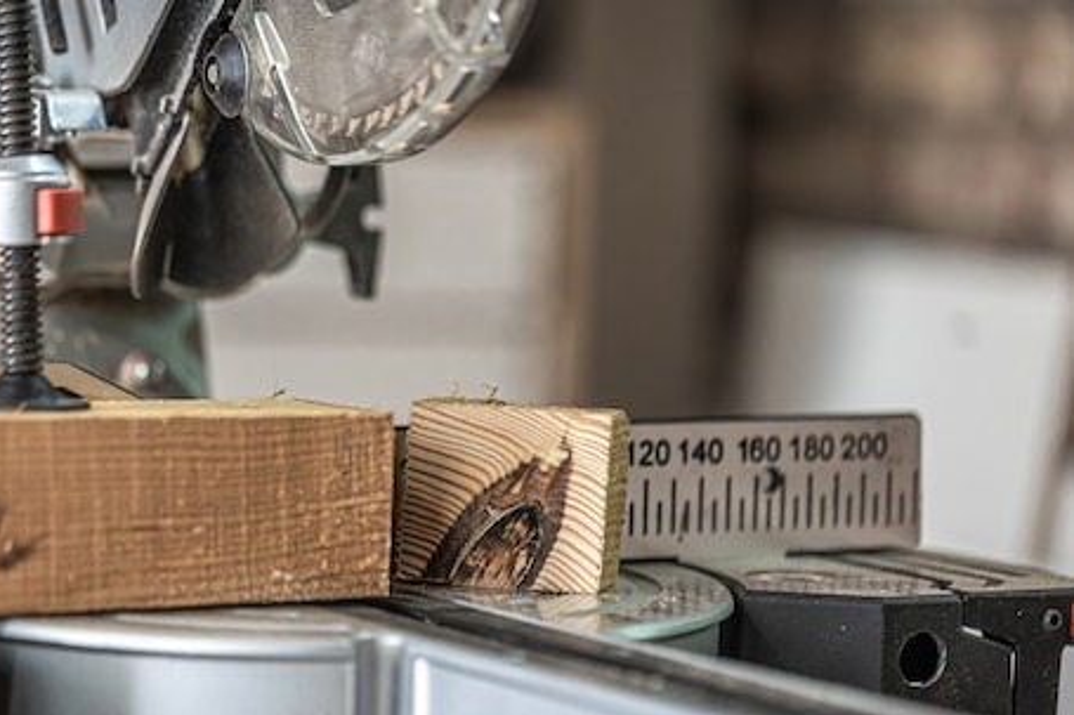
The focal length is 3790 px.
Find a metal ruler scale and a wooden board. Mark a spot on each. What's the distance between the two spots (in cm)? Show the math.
Metal ruler scale: pixel (773, 487), depth ≈ 139.8 cm
Wooden board: pixel (513, 496), depth ≈ 128.8 cm
Difference in the image plane ≈ 10.1 cm
Depth difference = 139.8 - 128.8 = 11.0 cm
Straight-line distance = sqrt(difference in the image plane^2 + depth difference^2) = sqrt(10.1^2 + 11.0^2) = 14.9 cm
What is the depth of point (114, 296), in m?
1.586
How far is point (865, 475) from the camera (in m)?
1.420
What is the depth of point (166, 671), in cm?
118.2
